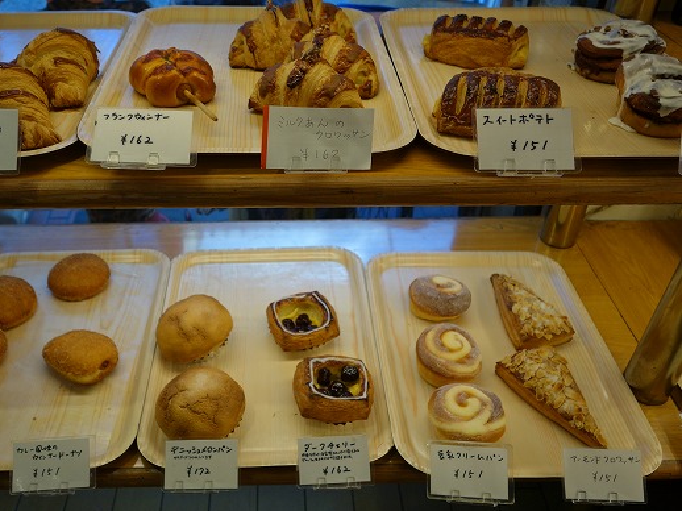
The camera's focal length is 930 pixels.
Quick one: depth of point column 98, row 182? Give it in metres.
0.783 m
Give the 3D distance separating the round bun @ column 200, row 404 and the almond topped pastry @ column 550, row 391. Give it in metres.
0.350 m
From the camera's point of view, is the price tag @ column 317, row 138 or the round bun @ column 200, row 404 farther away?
The round bun
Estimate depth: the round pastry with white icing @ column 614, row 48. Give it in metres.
0.951 m
